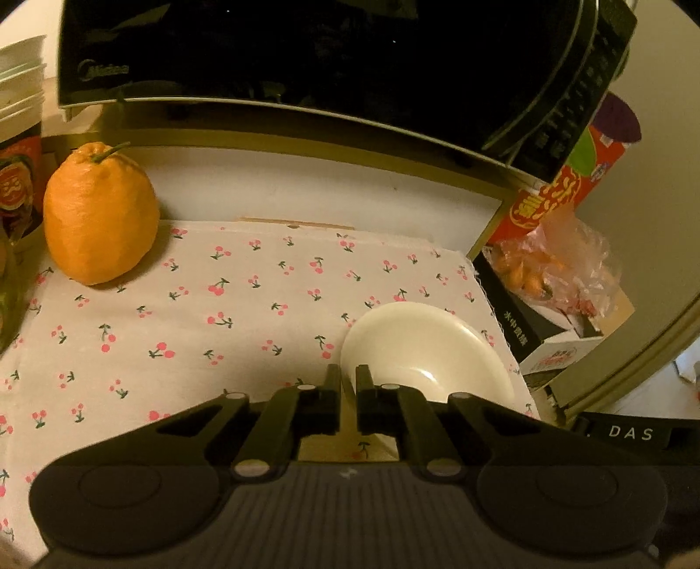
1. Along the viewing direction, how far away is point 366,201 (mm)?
315 mm.
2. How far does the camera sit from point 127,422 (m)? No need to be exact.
0.14 m.
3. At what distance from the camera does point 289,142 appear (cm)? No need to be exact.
25 cm.
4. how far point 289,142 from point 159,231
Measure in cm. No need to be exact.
13 cm.
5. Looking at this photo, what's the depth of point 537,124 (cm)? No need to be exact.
20 cm.
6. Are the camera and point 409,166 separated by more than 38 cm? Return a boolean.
False
